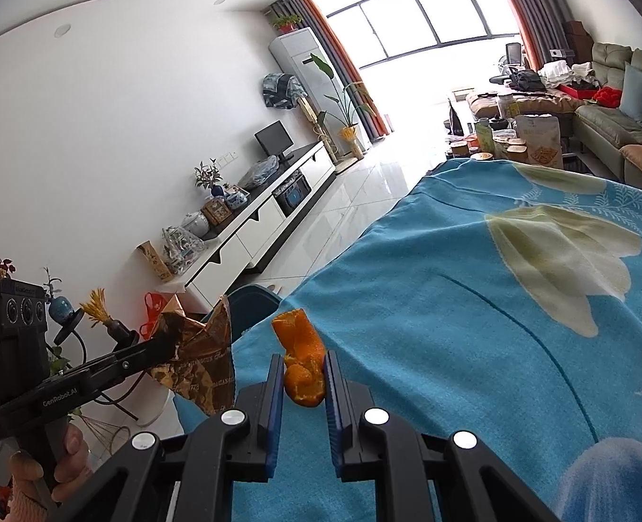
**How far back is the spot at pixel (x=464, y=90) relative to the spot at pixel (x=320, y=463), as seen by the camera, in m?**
3.278 m

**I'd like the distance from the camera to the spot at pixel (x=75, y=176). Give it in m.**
1.246 m

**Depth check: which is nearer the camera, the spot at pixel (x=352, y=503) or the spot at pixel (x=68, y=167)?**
The spot at pixel (x=352, y=503)

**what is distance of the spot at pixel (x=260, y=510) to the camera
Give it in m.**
0.115 m

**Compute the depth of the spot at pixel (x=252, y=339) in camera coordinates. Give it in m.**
0.244 m

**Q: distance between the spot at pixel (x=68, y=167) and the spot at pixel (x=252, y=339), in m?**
1.870 m

